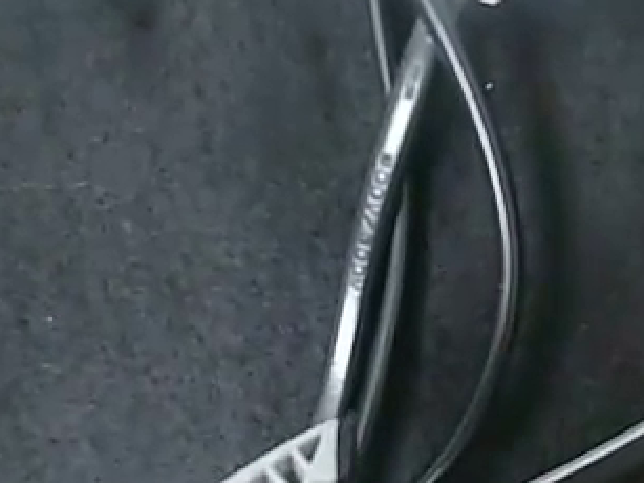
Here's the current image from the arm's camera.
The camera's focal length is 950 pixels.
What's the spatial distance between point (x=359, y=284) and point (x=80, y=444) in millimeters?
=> 52 mm.
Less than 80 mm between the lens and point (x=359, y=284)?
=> No.
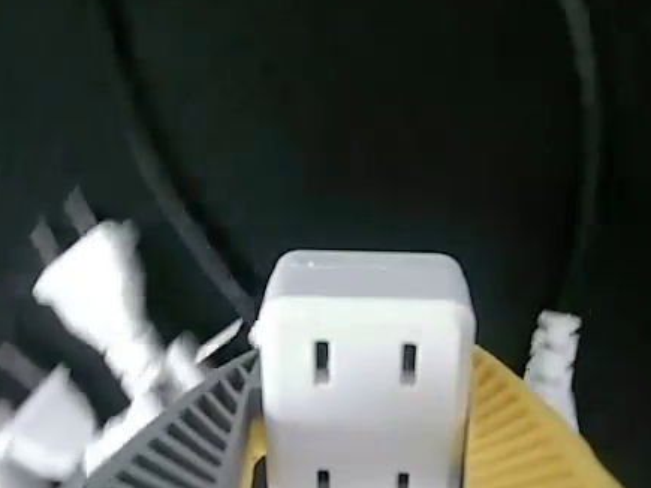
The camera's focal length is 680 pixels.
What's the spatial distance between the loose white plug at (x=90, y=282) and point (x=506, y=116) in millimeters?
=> 105 mm.
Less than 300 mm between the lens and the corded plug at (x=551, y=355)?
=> Yes.
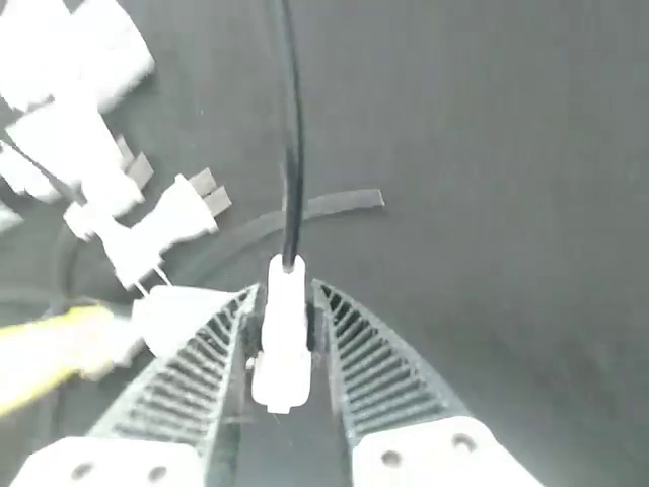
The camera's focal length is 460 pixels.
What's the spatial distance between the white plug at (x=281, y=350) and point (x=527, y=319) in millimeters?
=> 178 mm.
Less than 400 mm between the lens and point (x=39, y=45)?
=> Yes.
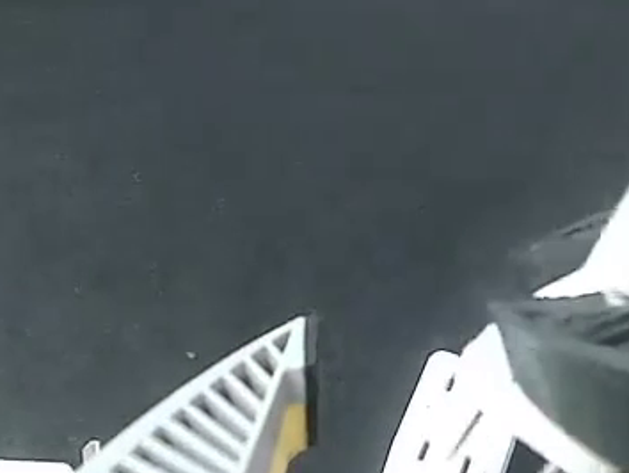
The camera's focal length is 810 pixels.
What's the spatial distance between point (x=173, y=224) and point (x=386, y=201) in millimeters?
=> 83 mm.
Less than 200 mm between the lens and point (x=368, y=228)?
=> No.
